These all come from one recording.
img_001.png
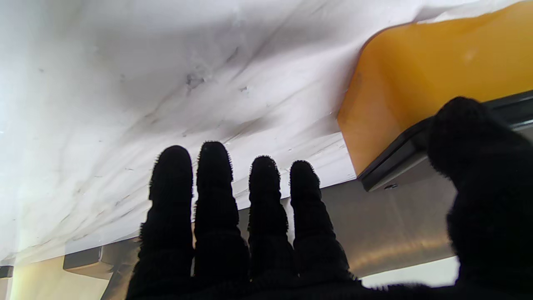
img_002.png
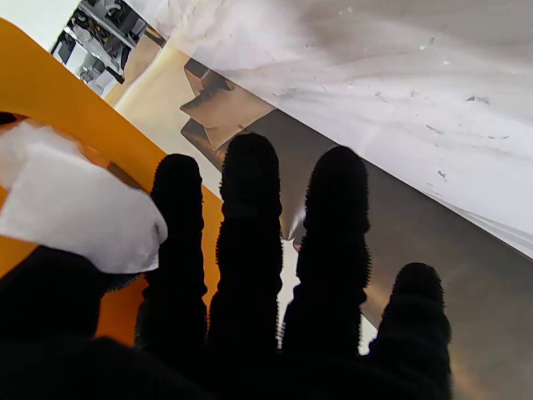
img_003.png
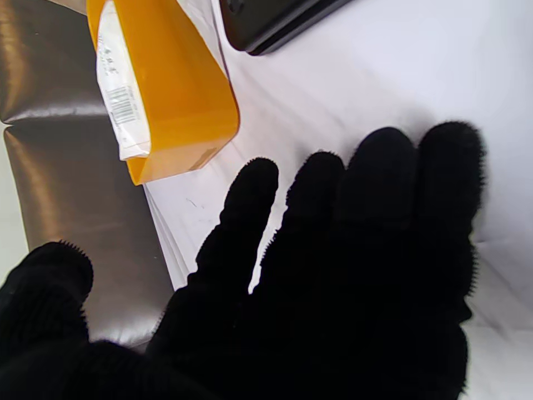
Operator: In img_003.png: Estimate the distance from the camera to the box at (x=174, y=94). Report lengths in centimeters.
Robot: That's 17.7 centimeters.
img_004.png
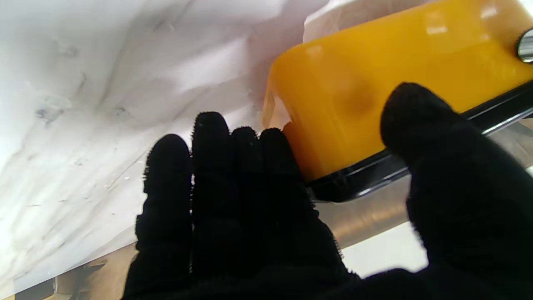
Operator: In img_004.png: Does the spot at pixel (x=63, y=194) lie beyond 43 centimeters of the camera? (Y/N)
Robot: N
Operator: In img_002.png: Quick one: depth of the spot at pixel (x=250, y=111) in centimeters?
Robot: About 64.4 centimeters from the camera.
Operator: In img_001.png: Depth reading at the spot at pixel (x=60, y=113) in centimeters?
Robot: Roughly 13.3 centimeters.
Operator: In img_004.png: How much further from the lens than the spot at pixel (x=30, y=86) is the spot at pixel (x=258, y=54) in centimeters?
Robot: That's about 4.0 centimeters.
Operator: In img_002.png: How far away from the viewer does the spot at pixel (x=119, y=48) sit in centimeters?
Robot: About 266.0 centimeters.
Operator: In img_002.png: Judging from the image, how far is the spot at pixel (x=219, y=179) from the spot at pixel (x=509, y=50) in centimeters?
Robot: It's about 50.9 centimeters.
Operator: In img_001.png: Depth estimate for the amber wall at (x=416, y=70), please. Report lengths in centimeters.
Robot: It's about 11.6 centimeters away.
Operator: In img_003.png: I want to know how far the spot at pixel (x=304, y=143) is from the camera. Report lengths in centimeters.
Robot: I'd say 15.6 centimeters.
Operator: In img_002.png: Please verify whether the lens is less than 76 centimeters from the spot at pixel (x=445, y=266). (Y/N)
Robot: Y
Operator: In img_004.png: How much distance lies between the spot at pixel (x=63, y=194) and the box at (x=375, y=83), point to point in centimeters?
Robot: About 25.6 centimeters apart.
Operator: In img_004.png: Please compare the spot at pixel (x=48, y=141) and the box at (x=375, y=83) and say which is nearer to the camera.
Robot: Going with the box at (x=375, y=83).
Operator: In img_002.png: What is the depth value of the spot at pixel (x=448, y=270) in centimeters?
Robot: Looks like 40.9 centimeters.
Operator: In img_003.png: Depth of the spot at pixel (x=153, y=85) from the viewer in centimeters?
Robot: Somewhere near 17.1 centimeters.
